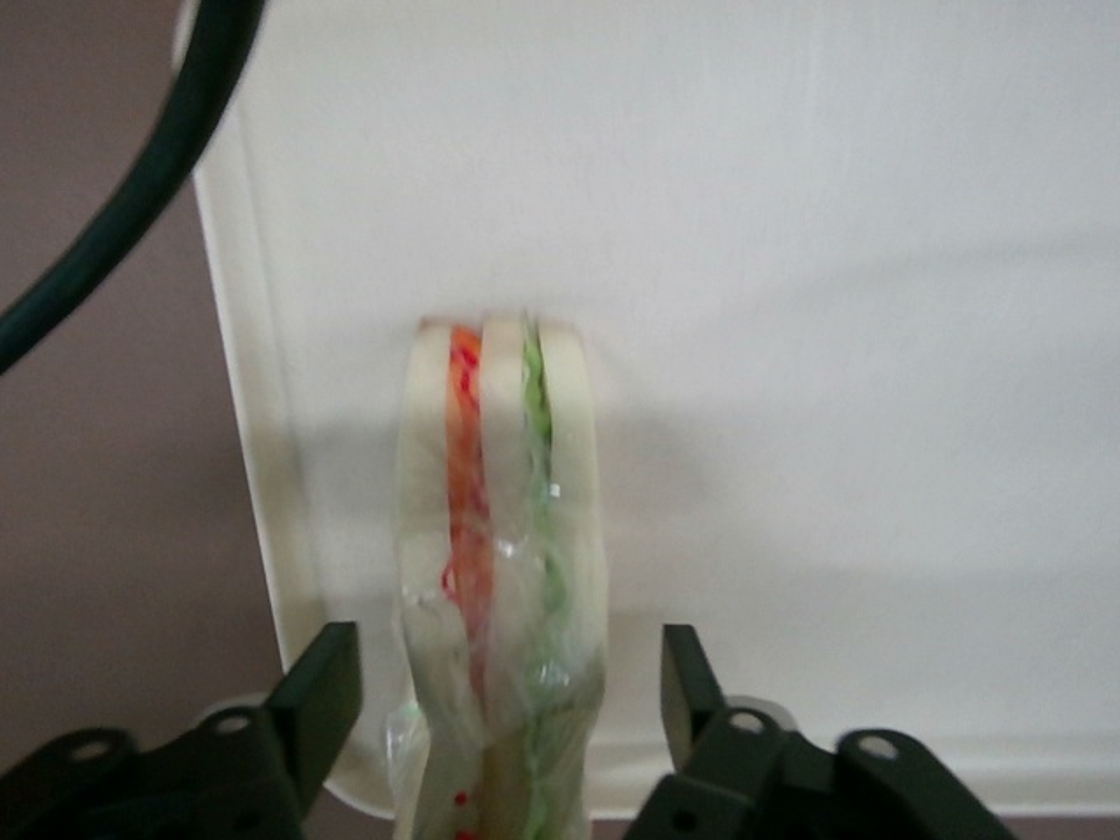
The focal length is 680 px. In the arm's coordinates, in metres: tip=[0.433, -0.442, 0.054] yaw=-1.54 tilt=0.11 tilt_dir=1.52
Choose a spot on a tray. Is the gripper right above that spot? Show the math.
Tray: at (840, 265)
Where the gripper would land: (514, 646)
Gap right in the image ≈ 0.086 m
Gap up in the image ≈ 0.092 m
Image right, in the arm's axes = (cos(yaw), sin(yaw)) = (cos(-1.54), sin(-1.54)) = (0.031, -1.000)
Image up, in the arm's axes = (-sin(yaw), cos(yaw)) = (1.000, 0.031)
Move = gap right · image right + gap up · image up = 0.086 · (0.031, -1.000) + 0.092 · (1.000, 0.031) = (0.095, -0.083) m
Goal = tip + move = (0.433, -0.442) + (0.095, -0.083) = (0.528, -0.525) m
Length of the move = √(0.095² + (-0.083)²) = 0.126 m
Lined up (within 0.02 m)? 0.126 ≥ 0.02, so no
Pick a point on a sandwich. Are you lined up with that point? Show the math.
Sandwich: at (497, 524)
Where the gripper would land: (514, 646)
Gap right in the image ≈ -0.003 m
Gap up in the image ≈ 0.030 m
Image right, in the arm's axes = (cos(yaw), sin(yaw)) = (cos(-1.54), sin(-1.54)) = (0.031, -1.000)
Image up, in the arm's axes = (-sin(yaw), cos(yaw)) = (1.000, 0.031)
Move = gap right · image right + gap up · image up = -0.003 · (0.031, -1.000) + 0.030 · (1.000, 0.031) = (0.030, 0.004) m
Goal = tip + move = (0.433, -0.442) + (0.030, 0.004) = (0.463, -0.438) m
Length of the move = √(0.030² + 0.004²) = 0.030 m
Lined up (within 0.02 m)? 0.030 ≥ 0.02, so no
